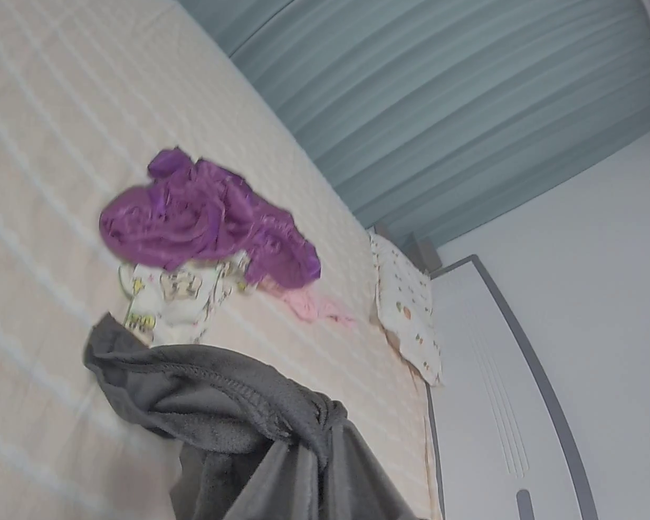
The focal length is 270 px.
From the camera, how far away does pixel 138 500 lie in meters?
0.171

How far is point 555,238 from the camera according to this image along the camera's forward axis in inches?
45.45

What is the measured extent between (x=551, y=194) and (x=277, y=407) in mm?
1990

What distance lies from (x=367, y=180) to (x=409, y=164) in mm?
261

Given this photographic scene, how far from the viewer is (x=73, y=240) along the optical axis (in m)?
0.249

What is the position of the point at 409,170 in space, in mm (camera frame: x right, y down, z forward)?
(498, -531, 1556)

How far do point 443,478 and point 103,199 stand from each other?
110.0 cm

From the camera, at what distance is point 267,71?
1337 mm

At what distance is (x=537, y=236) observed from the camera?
1.249 metres

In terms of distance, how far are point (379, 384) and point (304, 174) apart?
0.811 meters

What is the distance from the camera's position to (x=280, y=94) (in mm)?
1398

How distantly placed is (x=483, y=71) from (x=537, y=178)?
2.419 ft

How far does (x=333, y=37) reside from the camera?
3.997 ft

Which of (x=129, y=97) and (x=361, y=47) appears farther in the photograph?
(x=361, y=47)

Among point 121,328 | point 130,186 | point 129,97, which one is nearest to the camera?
point 121,328

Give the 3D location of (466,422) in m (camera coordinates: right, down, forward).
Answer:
(0.492, 0.552, 0.787)

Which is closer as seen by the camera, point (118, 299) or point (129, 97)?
point (118, 299)

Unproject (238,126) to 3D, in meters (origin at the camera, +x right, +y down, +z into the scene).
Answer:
(-0.260, -0.408, 0.771)

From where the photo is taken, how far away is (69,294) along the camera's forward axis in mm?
222

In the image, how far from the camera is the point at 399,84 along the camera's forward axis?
4.294ft

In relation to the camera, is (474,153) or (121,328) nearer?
(121,328)

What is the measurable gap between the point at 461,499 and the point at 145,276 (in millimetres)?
981

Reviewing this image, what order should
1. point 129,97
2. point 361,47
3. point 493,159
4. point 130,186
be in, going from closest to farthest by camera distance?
point 130,186 → point 129,97 → point 361,47 → point 493,159
